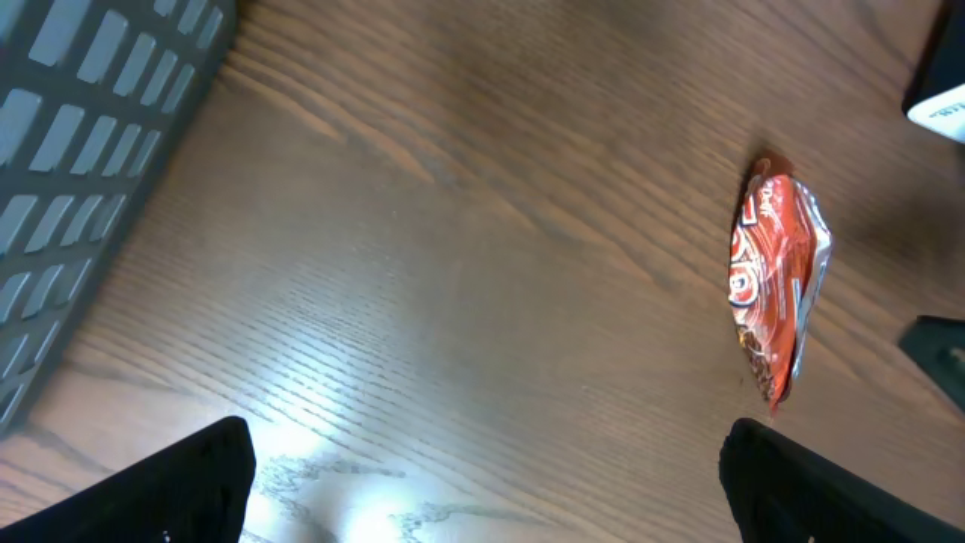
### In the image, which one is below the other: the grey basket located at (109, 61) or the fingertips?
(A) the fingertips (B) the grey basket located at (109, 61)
A

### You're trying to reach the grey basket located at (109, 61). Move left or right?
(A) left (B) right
A

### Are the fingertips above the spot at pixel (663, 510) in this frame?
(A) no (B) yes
B

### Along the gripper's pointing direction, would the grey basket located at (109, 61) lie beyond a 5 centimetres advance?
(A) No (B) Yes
B

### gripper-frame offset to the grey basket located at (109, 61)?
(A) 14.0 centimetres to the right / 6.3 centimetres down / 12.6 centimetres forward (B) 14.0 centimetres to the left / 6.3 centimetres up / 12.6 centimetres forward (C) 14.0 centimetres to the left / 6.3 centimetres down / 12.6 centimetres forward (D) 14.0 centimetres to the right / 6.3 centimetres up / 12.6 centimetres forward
B

